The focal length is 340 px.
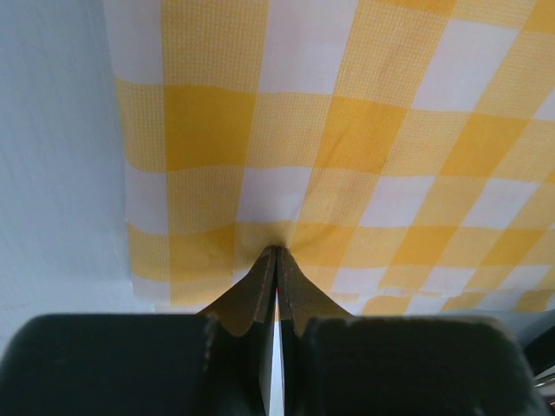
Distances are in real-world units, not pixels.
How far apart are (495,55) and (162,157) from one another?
0.356 feet

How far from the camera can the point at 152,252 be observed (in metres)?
0.131

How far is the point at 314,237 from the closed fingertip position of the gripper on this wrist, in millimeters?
25

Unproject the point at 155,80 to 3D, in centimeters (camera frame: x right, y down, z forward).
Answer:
(-3.2, -3.8, 9.1)

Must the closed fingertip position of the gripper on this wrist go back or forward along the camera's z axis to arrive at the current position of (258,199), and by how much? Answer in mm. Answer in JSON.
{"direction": "back", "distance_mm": 27}

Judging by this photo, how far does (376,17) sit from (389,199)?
0.066 meters

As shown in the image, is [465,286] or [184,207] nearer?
[184,207]

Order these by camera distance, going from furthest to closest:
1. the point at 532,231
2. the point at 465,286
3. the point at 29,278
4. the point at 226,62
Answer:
the point at 465,286 > the point at 532,231 > the point at 29,278 > the point at 226,62

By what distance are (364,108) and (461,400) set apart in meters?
0.093

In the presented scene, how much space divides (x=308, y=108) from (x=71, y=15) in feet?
0.213

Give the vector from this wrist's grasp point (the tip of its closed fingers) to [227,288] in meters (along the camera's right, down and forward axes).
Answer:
(-0.018, 0.015, 0.003)

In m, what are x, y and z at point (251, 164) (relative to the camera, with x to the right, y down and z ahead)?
(-0.007, -0.018, 0.112)

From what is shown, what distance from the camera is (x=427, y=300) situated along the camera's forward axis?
0.593ft

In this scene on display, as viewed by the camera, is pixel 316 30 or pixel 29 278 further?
pixel 29 278

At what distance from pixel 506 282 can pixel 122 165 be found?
20.1cm

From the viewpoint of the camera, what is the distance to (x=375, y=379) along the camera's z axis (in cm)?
2.7

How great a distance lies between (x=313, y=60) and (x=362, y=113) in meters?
0.024

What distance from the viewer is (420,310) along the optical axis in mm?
187

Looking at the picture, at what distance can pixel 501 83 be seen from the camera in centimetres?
10.4

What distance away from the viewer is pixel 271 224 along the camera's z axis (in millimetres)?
131

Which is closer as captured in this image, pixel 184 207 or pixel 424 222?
pixel 184 207

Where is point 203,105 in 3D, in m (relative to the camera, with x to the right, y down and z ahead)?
(-0.020, -0.033, 0.098)

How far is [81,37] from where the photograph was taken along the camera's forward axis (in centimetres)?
8.2

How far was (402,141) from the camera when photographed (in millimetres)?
114

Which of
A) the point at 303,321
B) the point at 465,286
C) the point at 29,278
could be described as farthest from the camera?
the point at 465,286

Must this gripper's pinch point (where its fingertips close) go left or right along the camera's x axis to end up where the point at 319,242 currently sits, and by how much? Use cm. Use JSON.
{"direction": "right", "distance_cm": 2.2}

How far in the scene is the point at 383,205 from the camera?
0.432 feet
